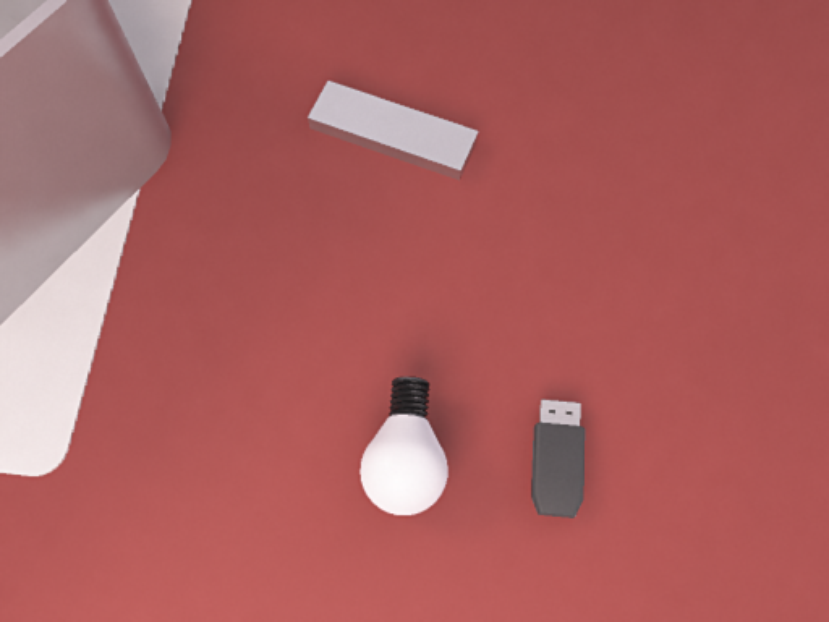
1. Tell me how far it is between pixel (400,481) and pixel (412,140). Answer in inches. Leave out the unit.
5.7
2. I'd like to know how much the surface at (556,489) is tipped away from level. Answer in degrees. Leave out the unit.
1
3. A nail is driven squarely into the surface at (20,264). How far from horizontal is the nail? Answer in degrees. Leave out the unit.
0
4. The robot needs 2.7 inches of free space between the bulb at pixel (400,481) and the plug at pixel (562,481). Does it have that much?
no
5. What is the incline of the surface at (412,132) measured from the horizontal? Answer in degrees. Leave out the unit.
0
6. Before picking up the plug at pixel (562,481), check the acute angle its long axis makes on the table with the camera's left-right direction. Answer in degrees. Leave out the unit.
84
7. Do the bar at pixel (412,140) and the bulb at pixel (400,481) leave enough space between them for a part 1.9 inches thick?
yes
